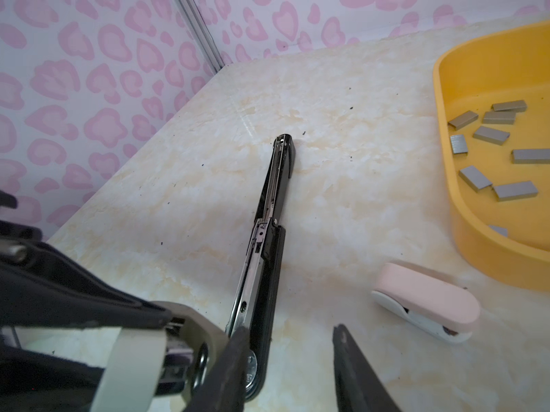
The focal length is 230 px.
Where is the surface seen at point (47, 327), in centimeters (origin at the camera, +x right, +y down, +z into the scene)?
(-7.2, 3.6, 7.7)

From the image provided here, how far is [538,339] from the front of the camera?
140mm

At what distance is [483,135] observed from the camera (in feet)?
0.746

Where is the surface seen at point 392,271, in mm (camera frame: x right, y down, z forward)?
(89, 46, 169)

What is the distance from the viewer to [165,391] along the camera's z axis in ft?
0.300

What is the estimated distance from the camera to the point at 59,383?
99 millimetres

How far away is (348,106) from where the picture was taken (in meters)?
0.360

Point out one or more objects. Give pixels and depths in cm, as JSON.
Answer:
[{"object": "pink stapler", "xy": [428, 296], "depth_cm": 14.7}, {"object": "black stapler", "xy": [270, 228], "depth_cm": 24.7}]

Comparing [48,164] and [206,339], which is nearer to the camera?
[206,339]

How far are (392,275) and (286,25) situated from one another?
61.8 centimetres

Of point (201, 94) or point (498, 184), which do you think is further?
point (201, 94)

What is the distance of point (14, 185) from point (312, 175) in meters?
0.613

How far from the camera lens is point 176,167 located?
458mm

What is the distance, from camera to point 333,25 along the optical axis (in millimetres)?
513

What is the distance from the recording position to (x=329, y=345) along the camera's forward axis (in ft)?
0.609

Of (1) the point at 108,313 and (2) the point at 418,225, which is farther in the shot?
(2) the point at 418,225

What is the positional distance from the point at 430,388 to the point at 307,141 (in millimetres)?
293

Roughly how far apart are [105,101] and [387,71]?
637 mm
